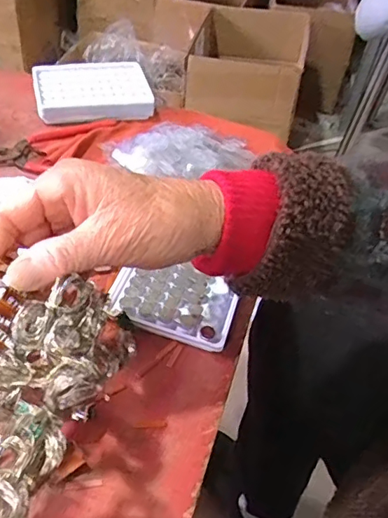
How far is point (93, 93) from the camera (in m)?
0.594
